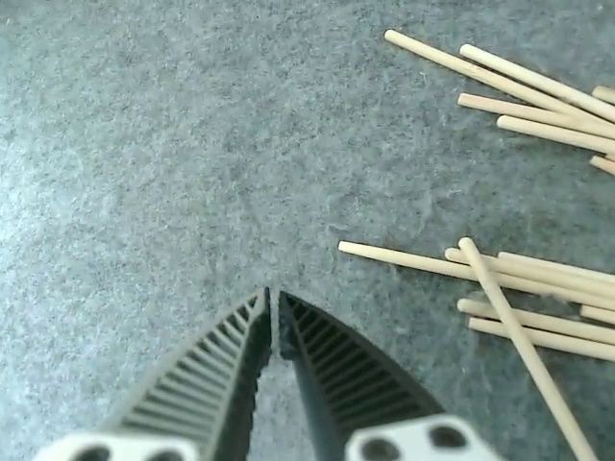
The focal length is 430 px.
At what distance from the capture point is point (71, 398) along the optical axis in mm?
213

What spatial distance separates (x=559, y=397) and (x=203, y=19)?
275 mm

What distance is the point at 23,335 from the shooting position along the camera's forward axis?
23.3 cm

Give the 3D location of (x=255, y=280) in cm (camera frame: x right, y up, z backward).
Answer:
(-2.4, -2.4, -20.7)

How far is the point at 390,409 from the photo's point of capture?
0.081 m

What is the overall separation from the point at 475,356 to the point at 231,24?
0.230 meters

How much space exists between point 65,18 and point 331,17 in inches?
7.94

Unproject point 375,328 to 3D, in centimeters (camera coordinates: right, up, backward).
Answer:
(3.0, -4.2, -18.5)

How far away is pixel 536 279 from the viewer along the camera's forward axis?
172mm

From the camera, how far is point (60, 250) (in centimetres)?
24.5

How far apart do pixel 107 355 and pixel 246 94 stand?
0.513 ft

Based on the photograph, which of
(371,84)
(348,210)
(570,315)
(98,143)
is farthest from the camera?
(98,143)

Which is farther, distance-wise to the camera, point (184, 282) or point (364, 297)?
point (184, 282)

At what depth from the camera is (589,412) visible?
156 mm

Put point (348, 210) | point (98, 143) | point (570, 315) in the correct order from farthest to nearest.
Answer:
point (98, 143) > point (348, 210) > point (570, 315)

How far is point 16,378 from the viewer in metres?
0.225

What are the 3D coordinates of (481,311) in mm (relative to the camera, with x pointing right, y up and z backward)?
(70, -32, -174)

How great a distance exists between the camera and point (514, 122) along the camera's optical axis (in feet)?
0.633

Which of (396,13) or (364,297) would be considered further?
(396,13)

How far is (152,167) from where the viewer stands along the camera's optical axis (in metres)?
0.246

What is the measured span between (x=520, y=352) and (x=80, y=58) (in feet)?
1.029

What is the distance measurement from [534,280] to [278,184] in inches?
4.86

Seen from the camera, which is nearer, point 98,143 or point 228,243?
point 228,243
